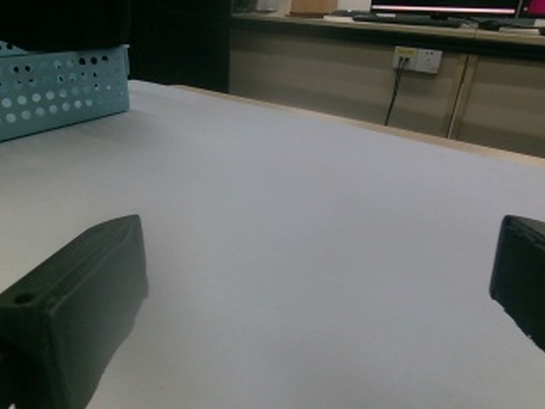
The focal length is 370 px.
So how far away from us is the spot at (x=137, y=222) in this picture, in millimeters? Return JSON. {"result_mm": 88}
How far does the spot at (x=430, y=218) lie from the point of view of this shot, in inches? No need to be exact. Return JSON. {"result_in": 11}
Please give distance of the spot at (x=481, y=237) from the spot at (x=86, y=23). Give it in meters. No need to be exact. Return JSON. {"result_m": 0.44}
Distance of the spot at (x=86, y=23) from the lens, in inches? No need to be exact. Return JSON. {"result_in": 16}
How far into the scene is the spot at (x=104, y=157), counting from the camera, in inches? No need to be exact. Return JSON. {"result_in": 15}
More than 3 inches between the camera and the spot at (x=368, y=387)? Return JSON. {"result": true}
